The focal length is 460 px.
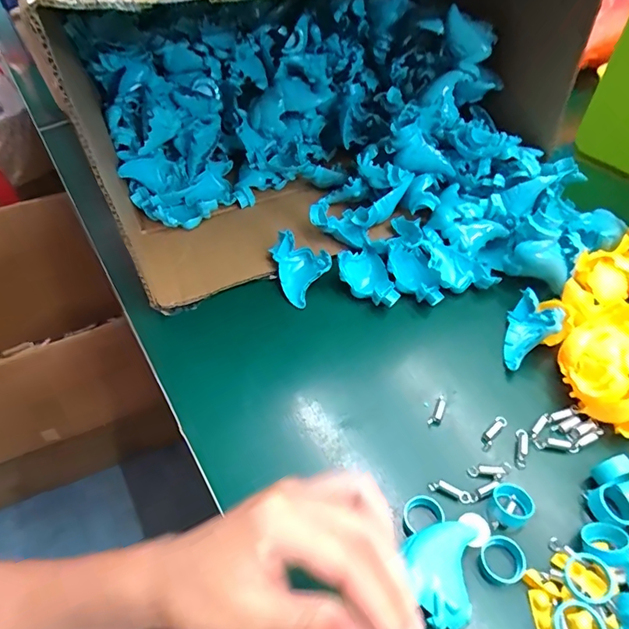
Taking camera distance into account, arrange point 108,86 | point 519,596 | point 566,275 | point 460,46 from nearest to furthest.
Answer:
point 519,596
point 566,275
point 460,46
point 108,86

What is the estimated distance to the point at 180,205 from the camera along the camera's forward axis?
0.520m

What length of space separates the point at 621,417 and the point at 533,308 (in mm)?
112

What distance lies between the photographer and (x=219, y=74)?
534 millimetres

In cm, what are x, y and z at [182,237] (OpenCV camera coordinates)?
(-14.9, -8.7, 51.3)

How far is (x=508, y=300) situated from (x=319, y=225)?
0.194 metres

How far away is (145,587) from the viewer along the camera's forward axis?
216mm

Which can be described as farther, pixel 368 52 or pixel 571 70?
pixel 368 52

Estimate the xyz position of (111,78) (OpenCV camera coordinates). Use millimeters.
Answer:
(-241, -279, 541)

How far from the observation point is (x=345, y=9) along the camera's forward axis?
1.772ft

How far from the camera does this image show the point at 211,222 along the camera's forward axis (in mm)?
518

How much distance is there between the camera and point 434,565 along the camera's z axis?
26.8 centimetres

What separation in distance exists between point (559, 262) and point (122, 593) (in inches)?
15.75

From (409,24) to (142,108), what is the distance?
32.4 cm

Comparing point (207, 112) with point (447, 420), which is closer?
point (447, 420)

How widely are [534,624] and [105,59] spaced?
63.3 centimetres

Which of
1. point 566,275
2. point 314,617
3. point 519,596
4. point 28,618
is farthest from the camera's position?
point 566,275

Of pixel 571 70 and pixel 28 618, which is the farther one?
pixel 571 70

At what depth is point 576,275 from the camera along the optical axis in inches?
16.18

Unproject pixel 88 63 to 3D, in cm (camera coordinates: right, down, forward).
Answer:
(-24.9, -27.8, 50.5)

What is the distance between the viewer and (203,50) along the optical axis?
51.7 centimetres

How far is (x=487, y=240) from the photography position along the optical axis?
0.454 m

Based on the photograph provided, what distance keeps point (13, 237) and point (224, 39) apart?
702 mm
